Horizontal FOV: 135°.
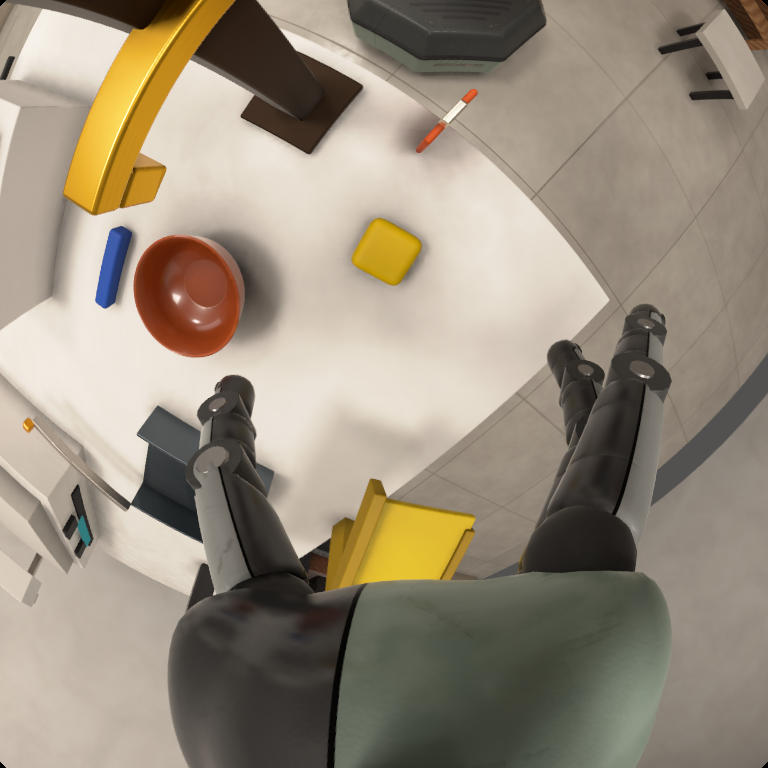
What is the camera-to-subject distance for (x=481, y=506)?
179.9 centimetres

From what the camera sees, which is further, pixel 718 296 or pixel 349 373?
pixel 718 296

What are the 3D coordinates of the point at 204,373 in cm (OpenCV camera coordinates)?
(-19.6, -1.1, 31.7)

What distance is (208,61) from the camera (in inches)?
2.39

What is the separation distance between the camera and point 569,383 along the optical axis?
0.344ft

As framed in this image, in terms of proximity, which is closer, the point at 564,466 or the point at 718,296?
the point at 564,466

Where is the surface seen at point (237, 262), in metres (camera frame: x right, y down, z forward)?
(-0.129, -0.107, 0.252)

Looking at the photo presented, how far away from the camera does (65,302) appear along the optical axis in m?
0.26

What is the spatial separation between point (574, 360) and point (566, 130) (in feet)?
3.79

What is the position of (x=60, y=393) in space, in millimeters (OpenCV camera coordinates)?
(-520, 15, 337)

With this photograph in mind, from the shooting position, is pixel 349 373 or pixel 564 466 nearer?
pixel 564 466

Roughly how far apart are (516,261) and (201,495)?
27.7 centimetres

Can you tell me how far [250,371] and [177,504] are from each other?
13.48 inches

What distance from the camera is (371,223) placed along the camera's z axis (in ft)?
0.73

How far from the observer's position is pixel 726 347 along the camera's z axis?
3.740 ft

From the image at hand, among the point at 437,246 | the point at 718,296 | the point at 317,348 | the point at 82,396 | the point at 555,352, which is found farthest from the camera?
the point at 718,296

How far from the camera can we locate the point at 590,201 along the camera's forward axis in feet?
2.80

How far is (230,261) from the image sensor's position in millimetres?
217

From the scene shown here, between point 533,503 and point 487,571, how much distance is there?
1075mm

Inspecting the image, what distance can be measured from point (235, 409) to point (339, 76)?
0.789 feet

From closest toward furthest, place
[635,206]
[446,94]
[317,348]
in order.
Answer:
[317,348] < [446,94] < [635,206]

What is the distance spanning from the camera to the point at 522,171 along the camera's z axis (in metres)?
0.82

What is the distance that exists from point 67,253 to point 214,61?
0.34 metres
